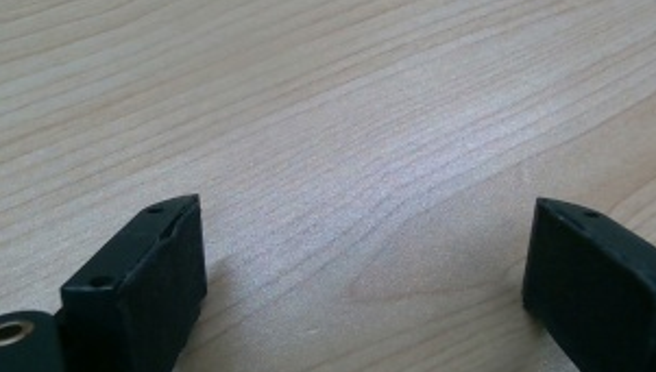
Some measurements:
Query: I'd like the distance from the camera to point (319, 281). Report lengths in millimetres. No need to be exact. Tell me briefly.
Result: In camera coordinates, point (319, 281) has a depth of 106 millimeters.
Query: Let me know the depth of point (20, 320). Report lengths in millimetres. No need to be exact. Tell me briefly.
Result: In camera coordinates, point (20, 320) has a depth of 61 millimeters.
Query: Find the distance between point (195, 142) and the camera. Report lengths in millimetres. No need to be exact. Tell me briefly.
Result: The photo places point (195, 142) at a depth of 125 millimeters.
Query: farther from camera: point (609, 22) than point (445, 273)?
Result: yes
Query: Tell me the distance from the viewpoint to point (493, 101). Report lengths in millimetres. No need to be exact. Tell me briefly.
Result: The scene depth at point (493, 101) is 133 millimeters.
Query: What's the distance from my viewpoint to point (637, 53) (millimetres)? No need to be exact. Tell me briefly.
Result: The camera is separated from point (637, 53) by 144 millimeters.
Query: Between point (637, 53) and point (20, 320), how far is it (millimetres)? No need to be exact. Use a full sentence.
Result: The segment joining point (20, 320) and point (637, 53) has a length of 167 millimeters.
